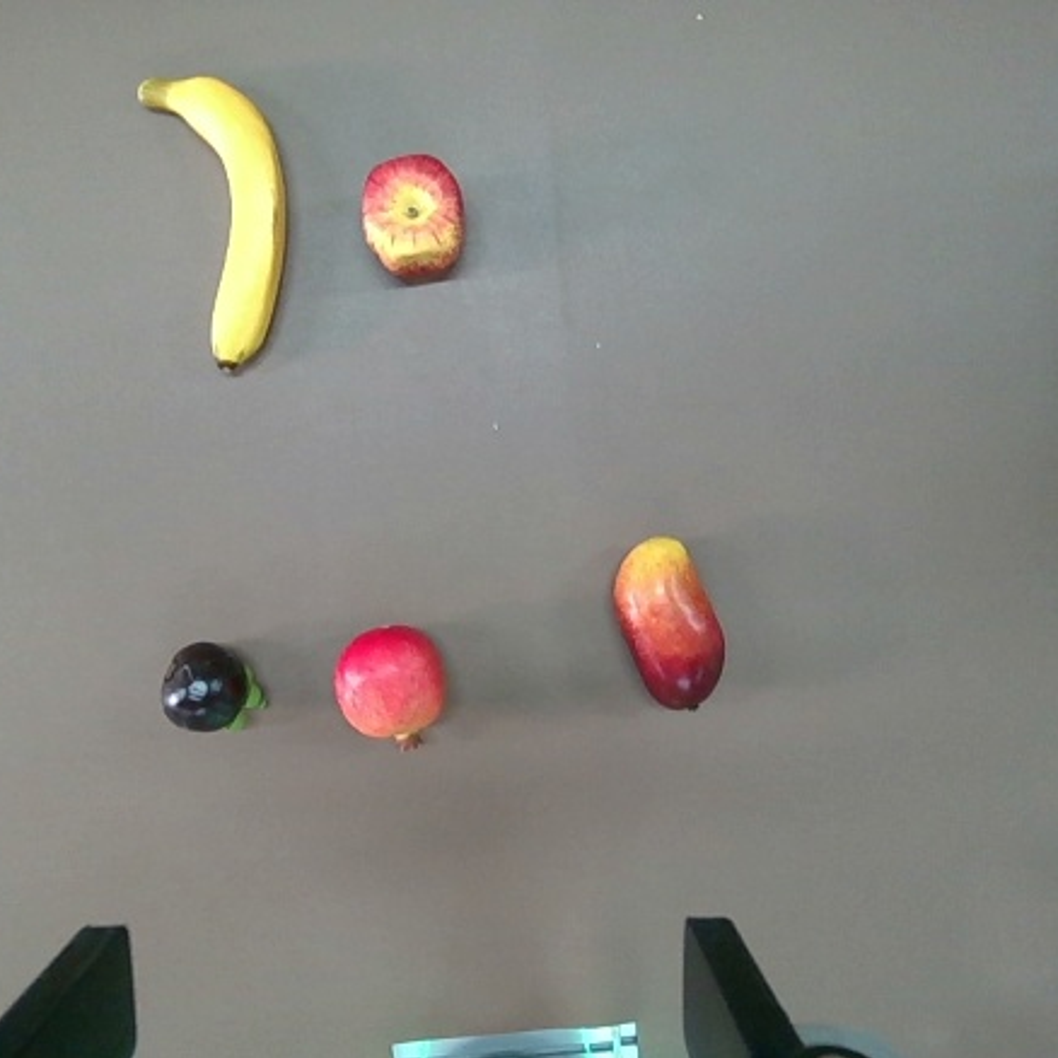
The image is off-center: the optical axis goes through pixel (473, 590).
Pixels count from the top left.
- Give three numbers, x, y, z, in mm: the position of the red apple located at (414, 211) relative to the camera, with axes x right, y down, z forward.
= -37, -233, 574
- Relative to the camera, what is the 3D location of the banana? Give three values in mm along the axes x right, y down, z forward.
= -171, -313, 596
